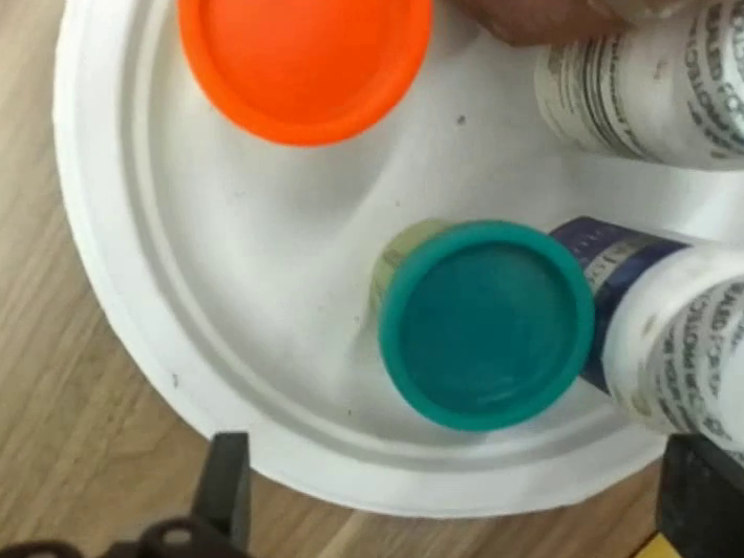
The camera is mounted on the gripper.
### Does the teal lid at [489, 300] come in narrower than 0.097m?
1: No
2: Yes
2: Yes

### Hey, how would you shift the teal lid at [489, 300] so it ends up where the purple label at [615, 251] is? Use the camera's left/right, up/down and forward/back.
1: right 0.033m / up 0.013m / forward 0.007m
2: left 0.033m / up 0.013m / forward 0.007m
1: right 0.033m / up 0.013m / forward 0.007m

